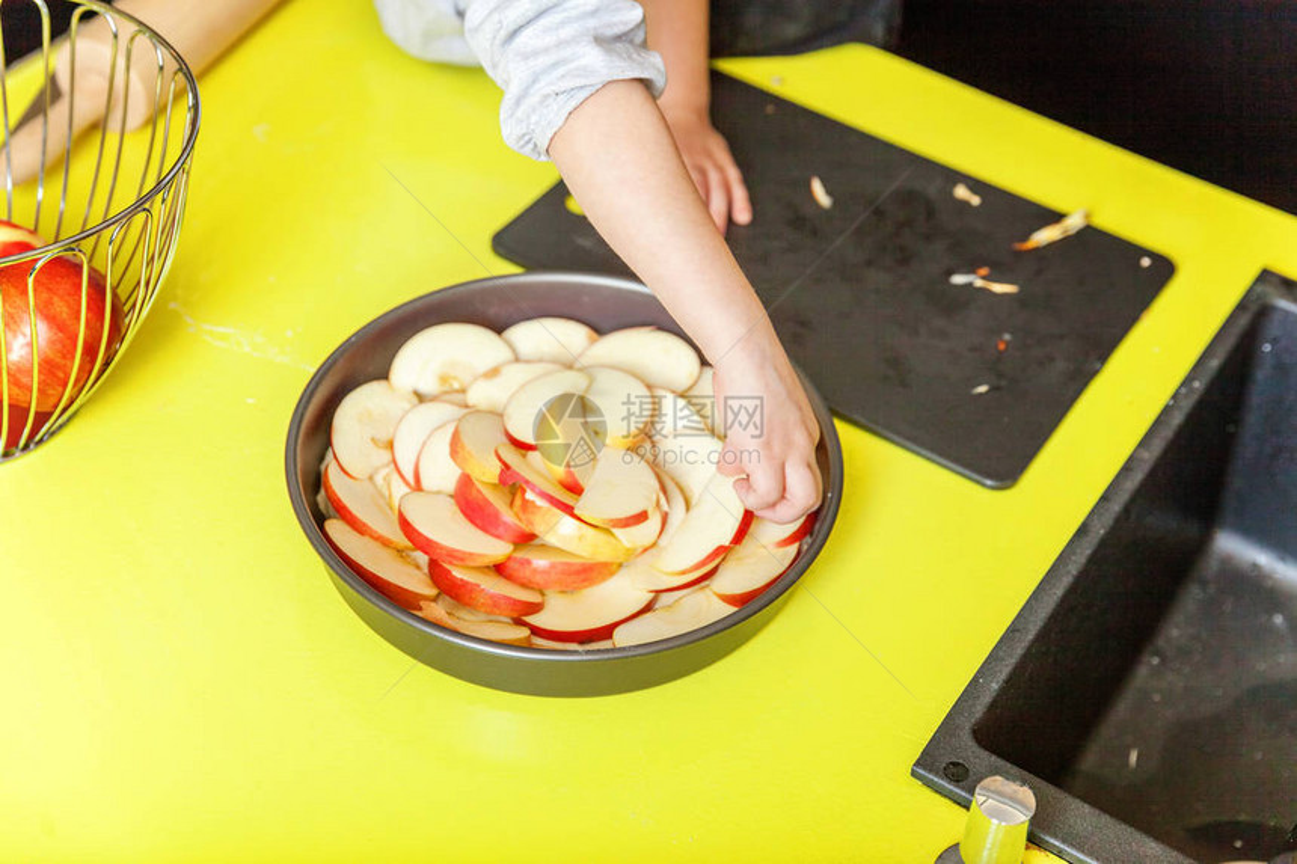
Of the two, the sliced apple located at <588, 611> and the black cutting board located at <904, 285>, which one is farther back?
black cutting board
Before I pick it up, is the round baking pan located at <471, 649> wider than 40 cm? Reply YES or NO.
NO
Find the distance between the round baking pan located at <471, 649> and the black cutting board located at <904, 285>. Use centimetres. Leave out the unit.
37
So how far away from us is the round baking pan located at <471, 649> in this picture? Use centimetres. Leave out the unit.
84
